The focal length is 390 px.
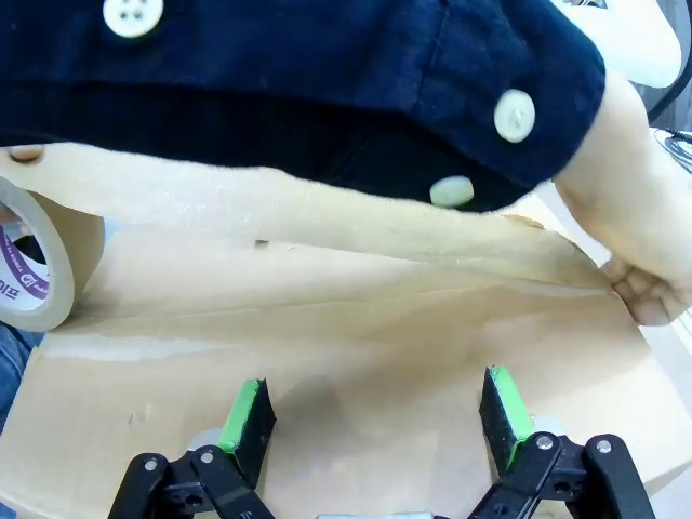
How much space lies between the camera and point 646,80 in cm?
41.9

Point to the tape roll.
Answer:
[32,265]

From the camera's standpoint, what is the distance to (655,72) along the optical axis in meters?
0.392

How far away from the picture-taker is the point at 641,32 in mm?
372

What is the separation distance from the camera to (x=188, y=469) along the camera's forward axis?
9.3 cm
